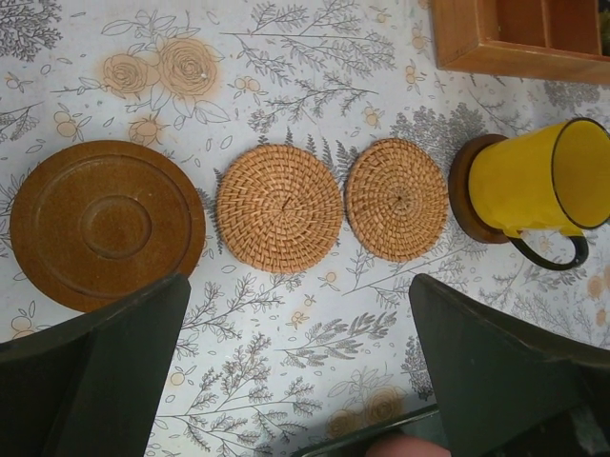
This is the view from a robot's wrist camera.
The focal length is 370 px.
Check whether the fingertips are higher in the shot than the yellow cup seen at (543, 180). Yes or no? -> no
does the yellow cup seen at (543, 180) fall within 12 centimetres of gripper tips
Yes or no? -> no
